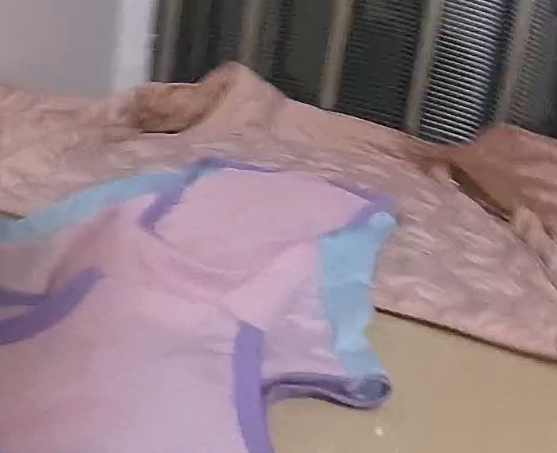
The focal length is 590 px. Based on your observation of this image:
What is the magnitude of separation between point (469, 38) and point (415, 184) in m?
0.302

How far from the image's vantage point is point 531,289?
48.7 centimetres

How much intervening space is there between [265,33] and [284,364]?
75.3cm

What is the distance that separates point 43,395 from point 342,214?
1.197 feet

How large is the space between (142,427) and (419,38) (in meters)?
0.800

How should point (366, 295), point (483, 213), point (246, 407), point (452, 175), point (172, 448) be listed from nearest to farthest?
1. point (172, 448)
2. point (246, 407)
3. point (366, 295)
4. point (483, 213)
5. point (452, 175)

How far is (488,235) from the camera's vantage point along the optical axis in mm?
611

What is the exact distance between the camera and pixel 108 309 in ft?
0.904

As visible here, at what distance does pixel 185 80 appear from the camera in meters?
1.004

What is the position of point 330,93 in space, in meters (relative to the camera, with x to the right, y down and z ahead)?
(0.086, -0.211, 0.926)

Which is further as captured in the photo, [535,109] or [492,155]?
[535,109]

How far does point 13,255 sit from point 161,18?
826 millimetres

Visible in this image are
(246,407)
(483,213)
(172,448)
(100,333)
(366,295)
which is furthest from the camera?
(483,213)

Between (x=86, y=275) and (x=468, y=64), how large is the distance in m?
0.765

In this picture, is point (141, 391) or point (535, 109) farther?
point (535, 109)

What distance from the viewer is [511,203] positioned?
74.3 centimetres

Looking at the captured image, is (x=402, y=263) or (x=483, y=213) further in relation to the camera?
(x=483, y=213)

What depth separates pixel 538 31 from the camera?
2.848ft

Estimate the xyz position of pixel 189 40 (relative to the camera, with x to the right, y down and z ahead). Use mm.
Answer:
(-137, -324, 984)

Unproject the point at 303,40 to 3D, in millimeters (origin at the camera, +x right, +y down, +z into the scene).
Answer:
(50, -305, 943)

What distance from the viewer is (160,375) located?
0.235 m

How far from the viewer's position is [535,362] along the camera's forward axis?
370mm

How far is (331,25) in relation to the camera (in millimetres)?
889
